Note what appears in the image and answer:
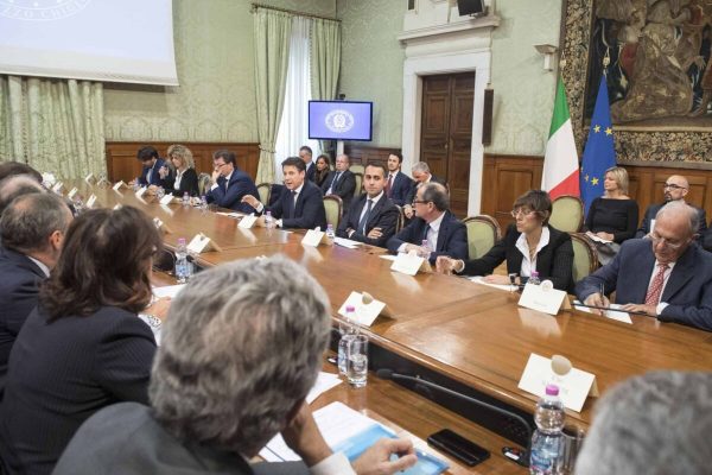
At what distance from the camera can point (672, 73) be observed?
552cm

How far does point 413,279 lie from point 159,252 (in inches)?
54.3

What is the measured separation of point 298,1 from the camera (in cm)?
886

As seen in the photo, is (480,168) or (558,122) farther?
(480,168)

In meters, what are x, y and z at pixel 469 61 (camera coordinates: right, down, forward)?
(1.44, -2.24, 7.11)

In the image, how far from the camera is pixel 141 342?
121 centimetres

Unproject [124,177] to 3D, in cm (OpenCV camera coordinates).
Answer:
(-324, -84, 779)

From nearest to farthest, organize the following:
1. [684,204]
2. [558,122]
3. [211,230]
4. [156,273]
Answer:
[684,204] < [156,273] < [211,230] < [558,122]

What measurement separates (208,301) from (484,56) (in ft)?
22.5

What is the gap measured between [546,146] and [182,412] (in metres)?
6.19

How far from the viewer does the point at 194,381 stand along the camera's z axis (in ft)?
2.41

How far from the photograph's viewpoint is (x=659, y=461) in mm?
459

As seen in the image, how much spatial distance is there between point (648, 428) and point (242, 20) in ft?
29.4

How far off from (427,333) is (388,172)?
18.4 feet

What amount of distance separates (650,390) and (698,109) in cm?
583

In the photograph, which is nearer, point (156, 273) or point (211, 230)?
point (156, 273)

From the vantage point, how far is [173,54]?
25.4ft

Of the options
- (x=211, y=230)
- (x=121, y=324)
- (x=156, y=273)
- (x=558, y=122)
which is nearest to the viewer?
(x=121, y=324)

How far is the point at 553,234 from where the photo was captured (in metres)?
3.00

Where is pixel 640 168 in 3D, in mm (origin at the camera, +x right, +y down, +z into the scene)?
(2970, -725, 5836)

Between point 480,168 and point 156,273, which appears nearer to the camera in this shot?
point 156,273

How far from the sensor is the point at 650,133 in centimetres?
570

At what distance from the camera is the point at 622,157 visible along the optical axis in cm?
596
